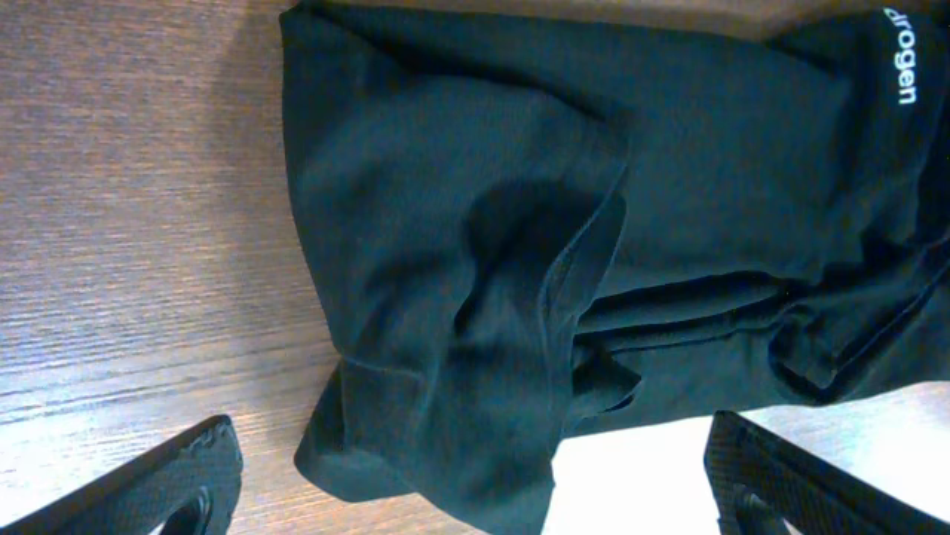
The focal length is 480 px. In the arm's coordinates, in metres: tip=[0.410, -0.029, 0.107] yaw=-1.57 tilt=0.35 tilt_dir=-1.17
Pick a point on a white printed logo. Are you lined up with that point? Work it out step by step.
White printed logo: pixel (906, 58)
Going straight down, the gripper lands at: (386, 267)
Offset right in the image ≈ 0.255 m
Offset up in the image ≈ 0.089 m
Image right, in the arm's axes = (cos(yaw), sin(yaw)) = (cos(-1.57), sin(-1.57)) = (0.001, -1.000)
Image up, in the arm's axes = (-sin(yaw), cos(yaw)) = (1.000, 0.001)
Move = offset right × image right + offset up × image up = 0.255 × (0.001, -1.000) + 0.089 × (1.000, 0.001) = (0.089, -0.255) m
Target = tip + move = (0.410, -0.029) + (0.089, -0.255) = (0.499, -0.284) m
Distance to move = √(0.089² + (-0.255)²) = 0.270 m
Lined up (within 0.02 m)? 0.270 ≥ 0.02, so no
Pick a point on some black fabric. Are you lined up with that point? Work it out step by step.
Black fabric: pixel (658, 247)
Going straight down, the gripper lands at: (386, 267)
Offset right in the image ≈ 0.131 m
Offset up in the image ≈ 0.000 m
Image right, in the arm's axes = (cos(yaw), sin(yaw)) = (cos(-1.57), sin(-1.57)) = (0.001, -1.000)
Image up, in the arm's axes = (-sin(yaw), cos(yaw)) = (1.000, 0.001)
Move = offset right × image right + offset up × image up = 0.131 × (0.001, -1.000) + 0.000 × (1.000, 0.001) = (0.000, -0.131) m
Target = tip + move = (0.410, -0.029) + (0.000, -0.131) = (0.410, -0.160) m
Distance to move = √(0.000² + (-0.131)²) = 0.131 m
Lined up (within 0.02 m)? 0.131 ≥ 0.02, so no
